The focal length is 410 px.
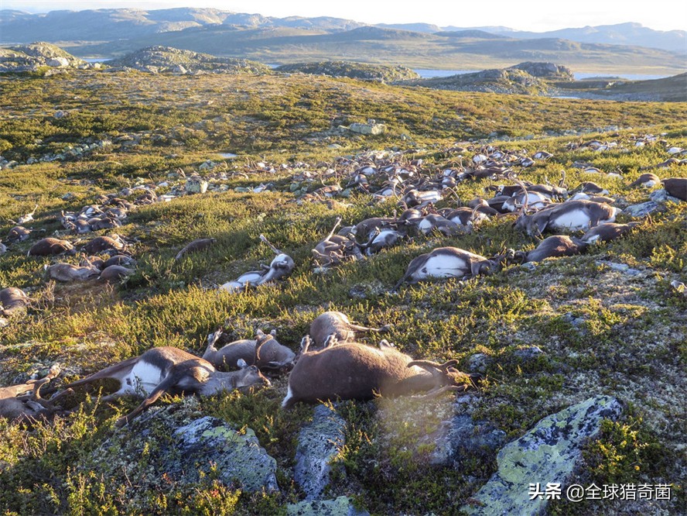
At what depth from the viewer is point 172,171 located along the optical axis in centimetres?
2134

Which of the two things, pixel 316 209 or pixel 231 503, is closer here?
pixel 231 503

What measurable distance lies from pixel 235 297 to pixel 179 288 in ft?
5.90

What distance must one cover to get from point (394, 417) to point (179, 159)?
23215 mm

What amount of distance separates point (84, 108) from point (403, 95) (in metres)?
30.2

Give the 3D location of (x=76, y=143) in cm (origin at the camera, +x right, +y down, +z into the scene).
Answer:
(-1722, -737, 2659)

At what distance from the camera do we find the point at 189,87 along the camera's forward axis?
4356 centimetres

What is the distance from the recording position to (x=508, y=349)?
407 cm

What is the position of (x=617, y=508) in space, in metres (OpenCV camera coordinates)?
(1.75, 1.60, 2.63)

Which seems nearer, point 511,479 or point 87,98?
point 511,479

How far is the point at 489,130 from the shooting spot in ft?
103

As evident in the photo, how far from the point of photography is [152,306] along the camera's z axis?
6.61 m

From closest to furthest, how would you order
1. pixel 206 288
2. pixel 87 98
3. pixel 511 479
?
pixel 511 479 < pixel 206 288 < pixel 87 98

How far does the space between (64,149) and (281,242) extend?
76.8 ft

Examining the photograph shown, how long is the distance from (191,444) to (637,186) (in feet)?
35.4

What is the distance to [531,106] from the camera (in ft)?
139

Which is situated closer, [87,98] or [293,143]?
[293,143]

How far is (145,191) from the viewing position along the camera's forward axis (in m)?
16.6

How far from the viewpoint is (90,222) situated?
12.6 m

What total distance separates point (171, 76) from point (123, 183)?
1575 inches

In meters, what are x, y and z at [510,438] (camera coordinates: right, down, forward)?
(1.30, 1.40, 3.20)

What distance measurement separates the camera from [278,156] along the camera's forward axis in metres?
24.1

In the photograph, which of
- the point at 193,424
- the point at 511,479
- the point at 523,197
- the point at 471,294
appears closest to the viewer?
the point at 511,479
